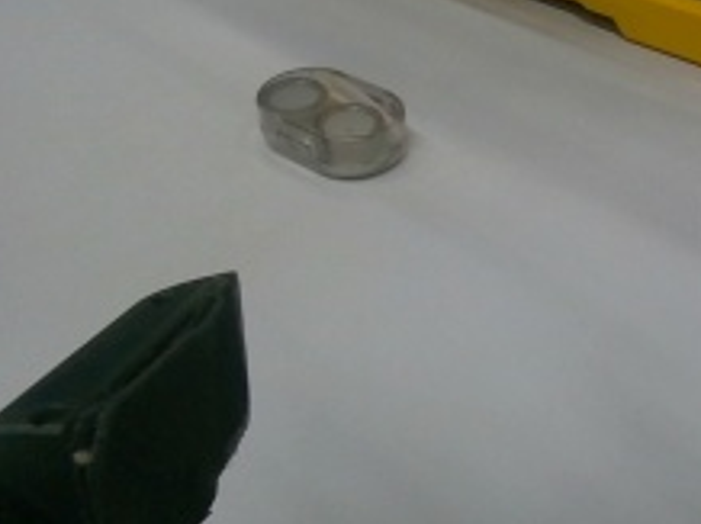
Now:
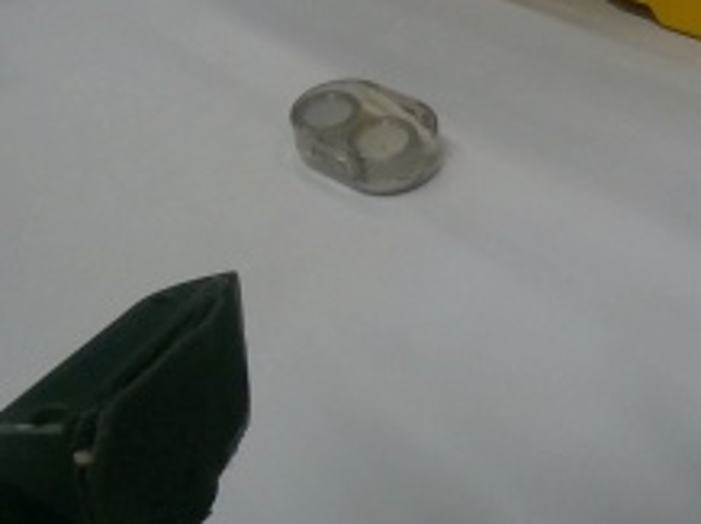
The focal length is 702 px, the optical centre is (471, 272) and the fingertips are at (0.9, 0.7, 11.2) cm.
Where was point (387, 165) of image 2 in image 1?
[352, 149]
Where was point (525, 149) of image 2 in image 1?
[491, 143]
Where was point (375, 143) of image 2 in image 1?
[342, 127]
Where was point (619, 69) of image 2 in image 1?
[583, 75]
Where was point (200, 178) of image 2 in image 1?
[163, 158]
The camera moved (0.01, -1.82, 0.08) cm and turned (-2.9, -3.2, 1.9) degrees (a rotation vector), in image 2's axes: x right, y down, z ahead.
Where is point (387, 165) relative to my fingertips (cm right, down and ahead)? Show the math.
In image 1: (352, 149)
Lens distortion: small
Without the rotation = (352, 149) rotated by (2.9, 3.2, -1.9) degrees = (386, 117)
Parallax in y = 117 - 165 = -48 px
Pixels from centre = 117 - 272 = -155 px
Depth = (focal length · move down - pixels from centre · move ahead) / parallax = (702 · (-1.82) - (-155) · 0.08) / (-48) = (-1277.64 - (-12.4)) / (-48) = -1265.24 / (-48) = 26.4 cm
Right of the camera = (x - centre x) · depth / focal length = (387 - 471) · 26.4 / 702 = -3.2 cm
Down from the camera = (y - centre y) · depth / focal length = (165 - 272) · 26.4 / 702 = -4.0 cm
Offset = (right, down, depth) - fingertips = (-3.2, -4.0, 26.4) - (0.9, 0.7, 11.2) = (-4.1, -4.7, 15.2) cm
Between the fingers? no
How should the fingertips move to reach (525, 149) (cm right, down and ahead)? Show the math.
In image 1: (491, 143)
Lens distortion: small
Without the rotation = (491, 143) rotated by (2.9, 3.2, -1.9) degrees = (526, 104)
Parallax in y = 104 - 149 = -45 px
Pixels from centre = 104 - 272 = -168 px
Depth = (focal length · move down - pixels from centre · move ahead) / parallax = (702 · (-1.82) - (-168) · 0.08) / (-45) = (-1277.64 - (-13.44)) / (-45) = -1264.2 / (-45) = 28.1 cm
Right of the camera = (x - centre x) · depth / focal length = (525 - 471) · 28.1 / 702 = 2.2 cm
Down from the camera = (y - centre y) · depth / focal length = (149 - 272) · 28.1 / 702 = -4.9 cm
Offset = (right, down, depth) - fingertips = (2.2, -4.9, 28.1) - (0.9, 0.7, 11.2) = (1.3, -5.6, 16.9) cm
Between the fingers? no
